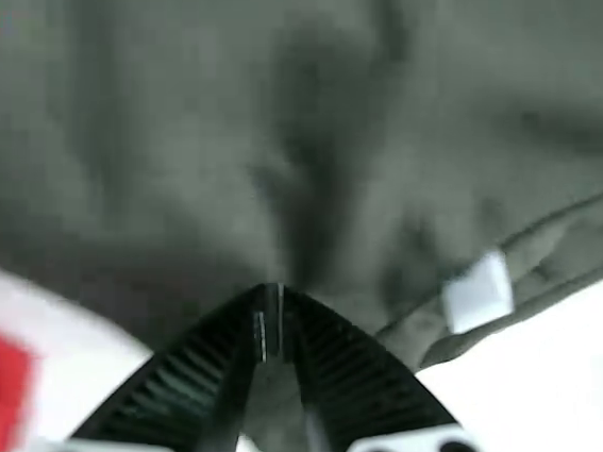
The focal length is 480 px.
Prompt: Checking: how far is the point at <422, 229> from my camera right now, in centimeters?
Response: roughly 13.0 cm

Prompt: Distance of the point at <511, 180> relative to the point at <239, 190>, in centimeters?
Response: roughly 7.1 cm

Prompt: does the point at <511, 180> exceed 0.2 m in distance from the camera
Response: no

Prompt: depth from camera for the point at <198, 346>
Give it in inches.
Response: roughly 4.0 in

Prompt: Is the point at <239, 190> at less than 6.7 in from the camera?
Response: yes

